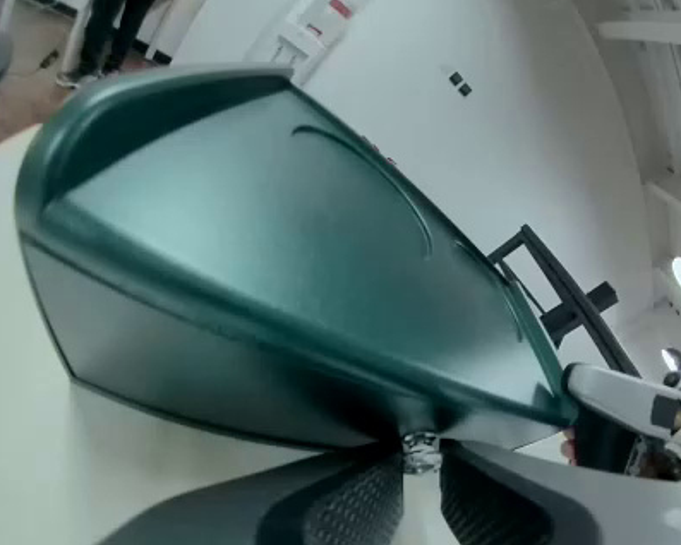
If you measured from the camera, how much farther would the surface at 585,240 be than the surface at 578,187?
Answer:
0.28 metres
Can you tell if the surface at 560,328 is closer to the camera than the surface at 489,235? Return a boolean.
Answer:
True
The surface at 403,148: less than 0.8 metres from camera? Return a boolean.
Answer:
False
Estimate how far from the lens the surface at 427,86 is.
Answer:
1.76 metres
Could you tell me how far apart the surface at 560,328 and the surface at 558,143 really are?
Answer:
1.72 metres
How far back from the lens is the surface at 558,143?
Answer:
1.73 metres
